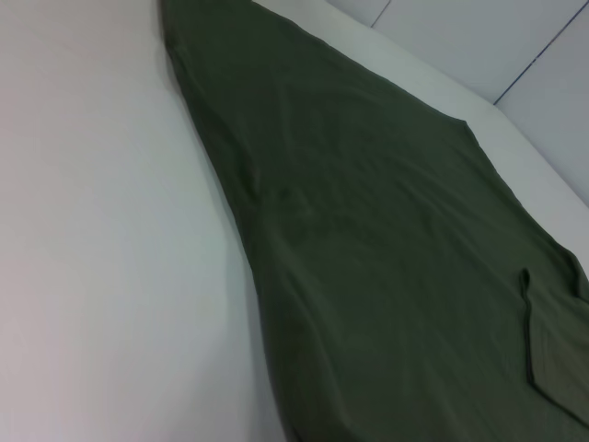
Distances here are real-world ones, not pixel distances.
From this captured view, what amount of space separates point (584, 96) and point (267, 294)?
104.2 centimetres

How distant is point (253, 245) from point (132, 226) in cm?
7.0

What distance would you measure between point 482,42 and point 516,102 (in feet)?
0.561

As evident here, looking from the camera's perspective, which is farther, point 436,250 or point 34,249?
point 436,250

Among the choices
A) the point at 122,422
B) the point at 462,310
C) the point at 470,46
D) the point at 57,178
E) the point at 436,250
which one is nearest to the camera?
the point at 122,422

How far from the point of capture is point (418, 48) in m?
1.100

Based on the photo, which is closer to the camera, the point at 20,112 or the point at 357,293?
the point at 20,112

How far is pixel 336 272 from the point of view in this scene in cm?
34.3

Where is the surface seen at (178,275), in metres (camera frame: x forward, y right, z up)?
(0.265, -0.052, -0.024)

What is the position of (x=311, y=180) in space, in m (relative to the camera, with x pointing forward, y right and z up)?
(0.420, 0.017, 0.033)

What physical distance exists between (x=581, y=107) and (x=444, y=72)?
268 mm

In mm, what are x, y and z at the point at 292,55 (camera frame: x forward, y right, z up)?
(618, 4, 186)

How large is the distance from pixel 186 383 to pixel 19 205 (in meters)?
0.104

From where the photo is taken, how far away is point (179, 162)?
33.8 centimetres

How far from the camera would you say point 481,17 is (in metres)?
1.093

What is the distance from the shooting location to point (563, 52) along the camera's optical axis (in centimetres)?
115.7

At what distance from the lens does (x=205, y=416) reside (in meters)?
0.219

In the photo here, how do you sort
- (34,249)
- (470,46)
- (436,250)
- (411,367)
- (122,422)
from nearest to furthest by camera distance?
1. (122,422)
2. (34,249)
3. (411,367)
4. (436,250)
5. (470,46)

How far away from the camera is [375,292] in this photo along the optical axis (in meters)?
0.355

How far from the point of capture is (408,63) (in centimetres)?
100.3

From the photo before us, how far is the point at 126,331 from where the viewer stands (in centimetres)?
22.6

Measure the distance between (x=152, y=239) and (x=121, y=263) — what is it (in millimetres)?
26
